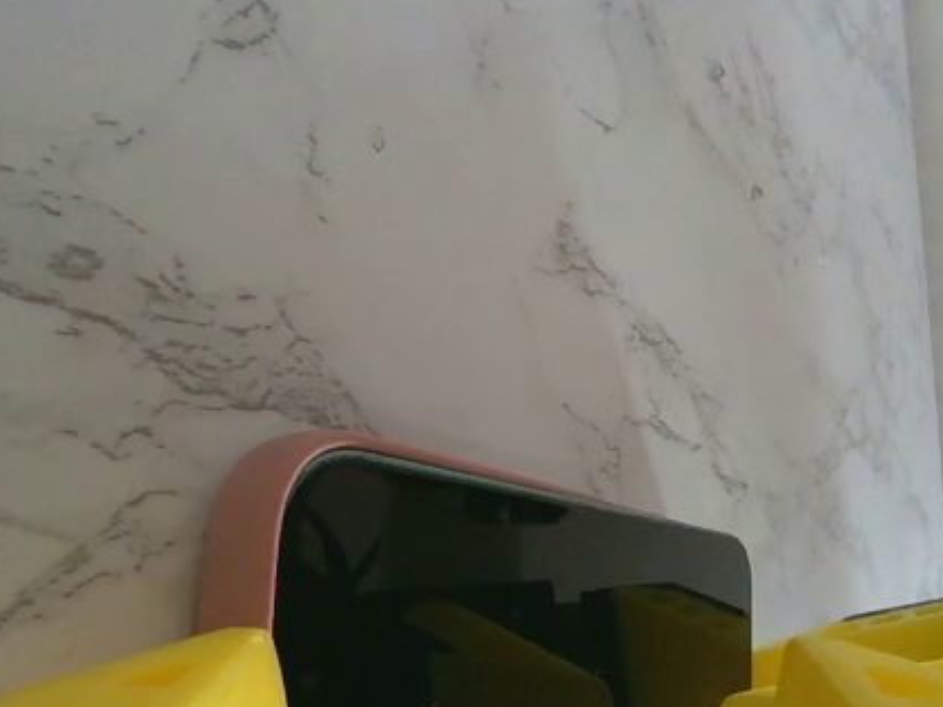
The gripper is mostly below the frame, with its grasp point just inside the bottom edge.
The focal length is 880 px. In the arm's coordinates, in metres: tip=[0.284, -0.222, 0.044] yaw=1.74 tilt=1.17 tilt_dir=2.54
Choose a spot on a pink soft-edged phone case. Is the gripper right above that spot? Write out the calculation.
Pink soft-edged phone case: pixel (235, 596)
Where the gripper would land: (357, 667)
Offset right in the image ≈ -0.016 m
Offset up in the image ≈ 0.009 m
Image right, in the arm's axes = (cos(yaw), sin(yaw)) = (cos(1.74), sin(1.74)) = (-0.168, 0.986)
Image up, in the arm's axes = (-sin(yaw), cos(yaw)) = (-0.986, -0.168)
Move = offset right * image right + offset up * image up = -0.016 * (-0.168, 0.986) + 0.009 * (-0.986, -0.168) = (-0.006, -0.017) m
Target = tip + move = (0.284, -0.222) + (-0.006, -0.017) = (0.278, -0.239) m
Distance to move = sqrt((-0.006)^2 + (-0.017)^2) = 0.018 m
Lined up (within 0.02 m)? 0.018 < 0.02, so yes
